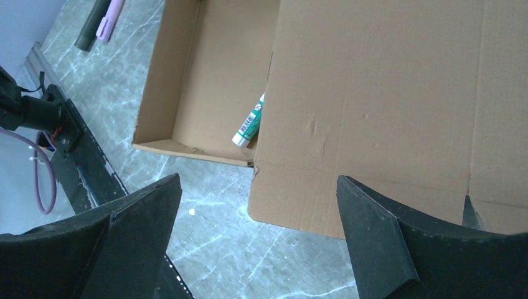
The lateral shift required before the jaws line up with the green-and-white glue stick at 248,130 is 2 centimeters to the left.
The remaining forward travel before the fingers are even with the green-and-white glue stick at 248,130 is 14 centimeters.
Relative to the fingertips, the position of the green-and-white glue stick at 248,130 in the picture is higher.
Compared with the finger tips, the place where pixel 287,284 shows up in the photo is lower.
